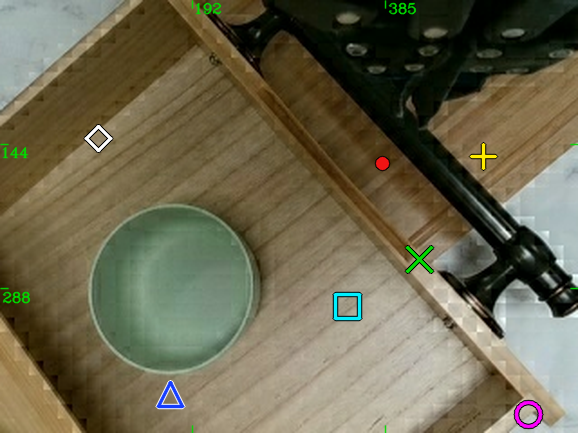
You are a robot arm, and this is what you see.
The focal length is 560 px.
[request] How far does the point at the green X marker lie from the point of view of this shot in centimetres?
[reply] Depth: 31.7 cm.
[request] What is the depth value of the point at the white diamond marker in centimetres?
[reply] 44.0 cm, roughly.
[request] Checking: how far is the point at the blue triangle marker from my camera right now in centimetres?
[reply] About 41.3 cm.
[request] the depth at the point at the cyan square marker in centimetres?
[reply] Depth: 40.3 cm.
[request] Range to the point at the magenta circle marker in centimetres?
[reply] 29.9 cm from the camera.
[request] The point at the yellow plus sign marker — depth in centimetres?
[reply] I'd say 41.8 cm.
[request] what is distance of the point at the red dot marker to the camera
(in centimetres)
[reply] Somewhere near 42.9 cm.
